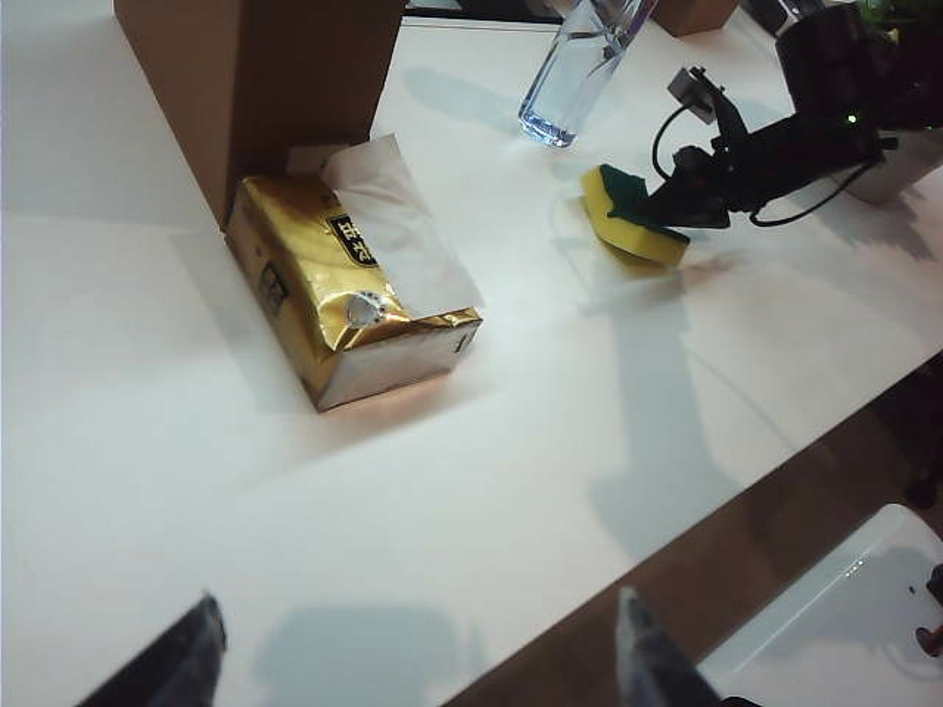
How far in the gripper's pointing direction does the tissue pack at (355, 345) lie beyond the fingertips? Approximately 24.5 centimeters.
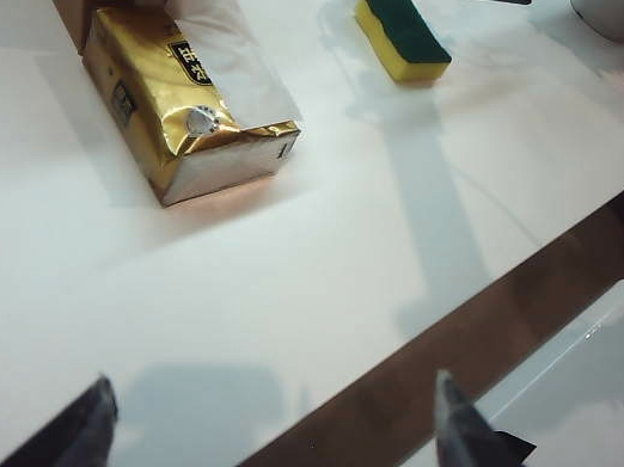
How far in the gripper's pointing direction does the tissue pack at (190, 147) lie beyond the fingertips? Approximately 24.5 centimeters.
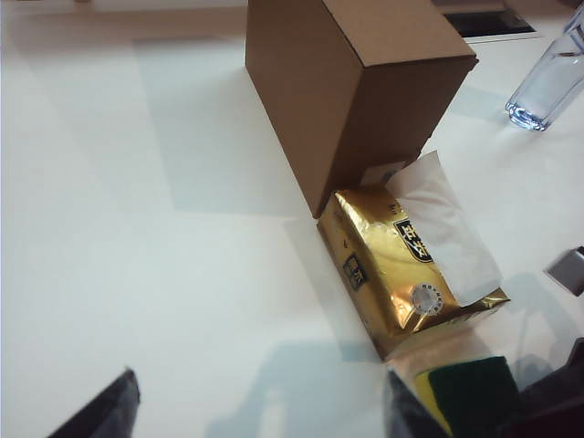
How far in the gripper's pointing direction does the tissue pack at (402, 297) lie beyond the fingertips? Approximately 17.7 centimeters.
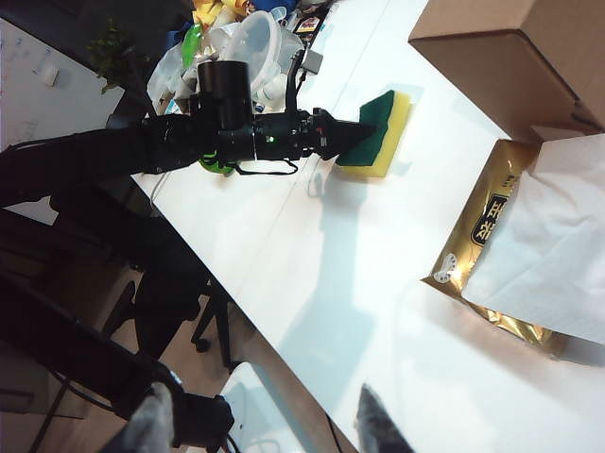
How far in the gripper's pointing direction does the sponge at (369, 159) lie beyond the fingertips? Approximately 42.1 centimeters.
